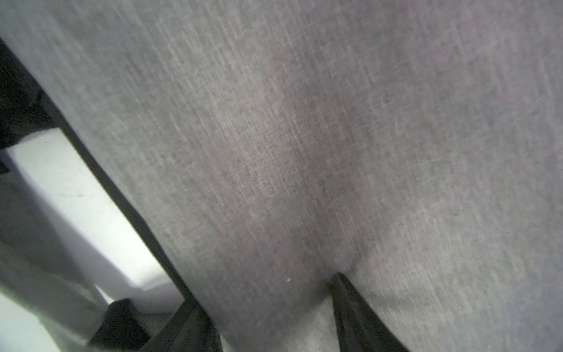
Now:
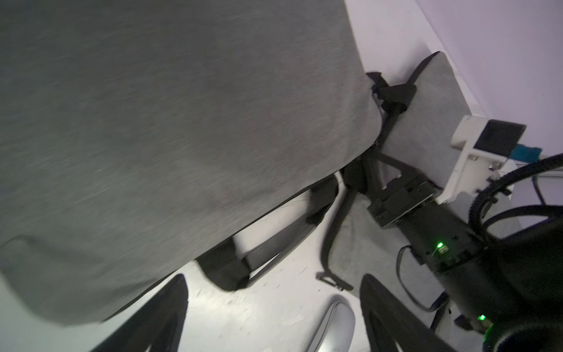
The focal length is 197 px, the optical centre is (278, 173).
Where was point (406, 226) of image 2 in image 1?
moved
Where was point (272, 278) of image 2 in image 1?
out of view
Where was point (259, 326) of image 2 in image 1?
out of view
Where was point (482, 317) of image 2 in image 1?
moved
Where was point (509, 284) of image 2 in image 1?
moved
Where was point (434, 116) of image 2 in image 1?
out of view
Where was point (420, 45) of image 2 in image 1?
out of view
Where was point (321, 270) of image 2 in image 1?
out of view
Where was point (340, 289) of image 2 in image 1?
out of view
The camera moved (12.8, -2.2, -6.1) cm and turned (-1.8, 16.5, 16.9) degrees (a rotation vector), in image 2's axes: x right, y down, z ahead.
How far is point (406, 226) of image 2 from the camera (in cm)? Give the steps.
Same point in image 1: it moved, so can't triangulate
Depth ≈ 22.4 cm
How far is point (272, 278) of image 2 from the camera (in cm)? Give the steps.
Same point in image 1: out of view, so can't triangulate
Depth ≈ 25.0 cm
